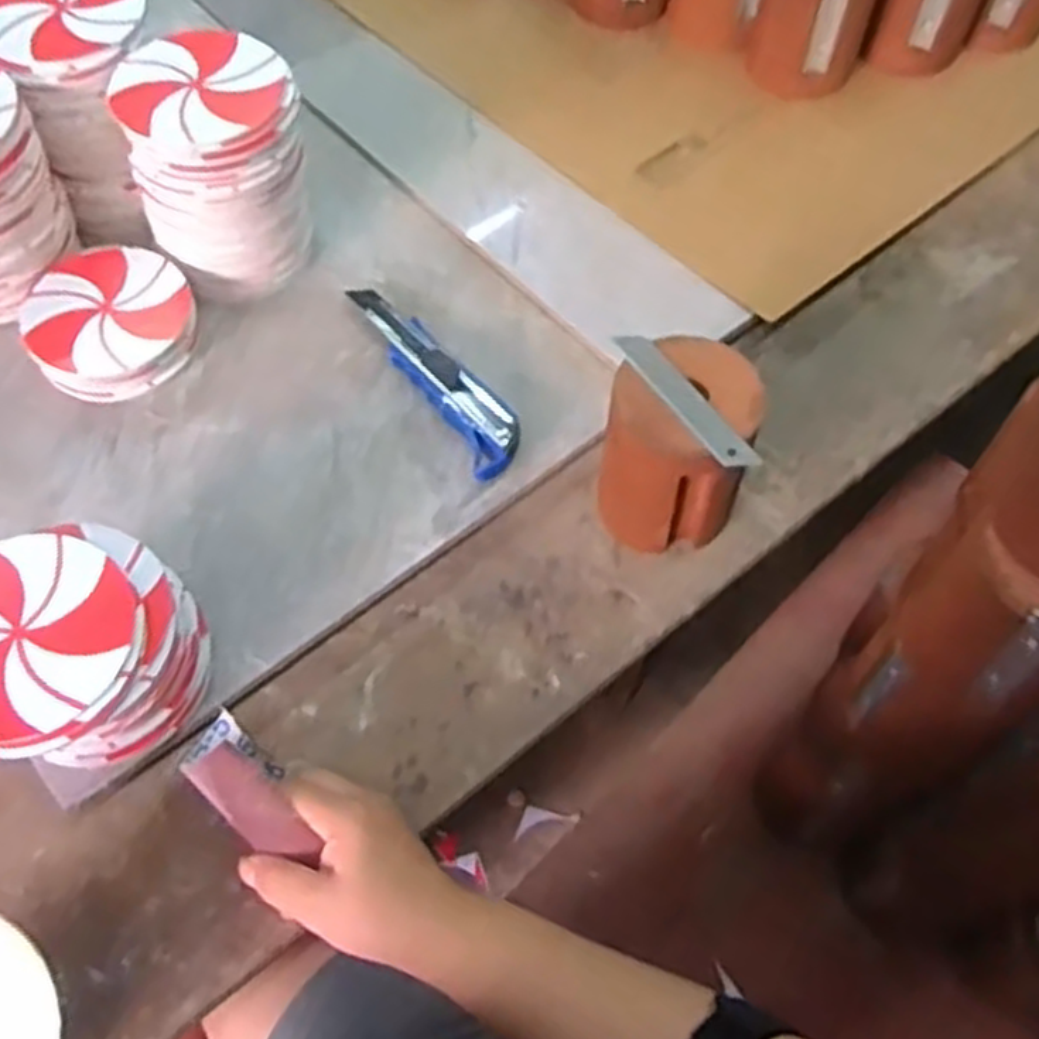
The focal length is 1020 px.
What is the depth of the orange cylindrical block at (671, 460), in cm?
55.5
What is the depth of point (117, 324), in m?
0.619
